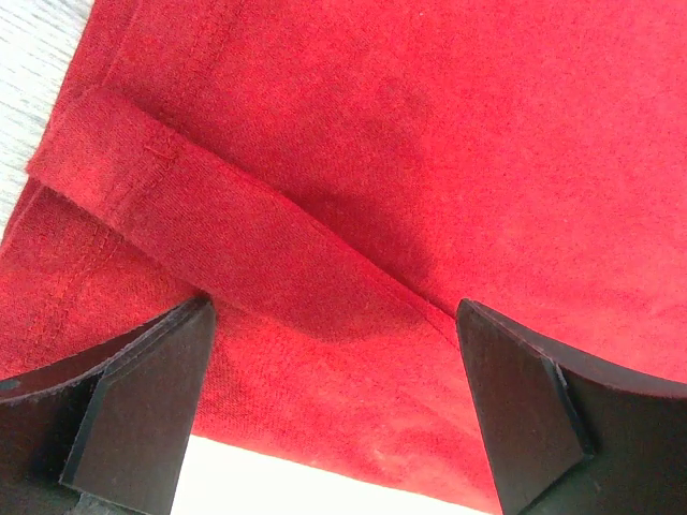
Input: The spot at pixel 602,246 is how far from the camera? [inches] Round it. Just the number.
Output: 7
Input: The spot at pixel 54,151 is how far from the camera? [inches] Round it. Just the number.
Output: 5
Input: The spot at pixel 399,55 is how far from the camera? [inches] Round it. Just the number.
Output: 5
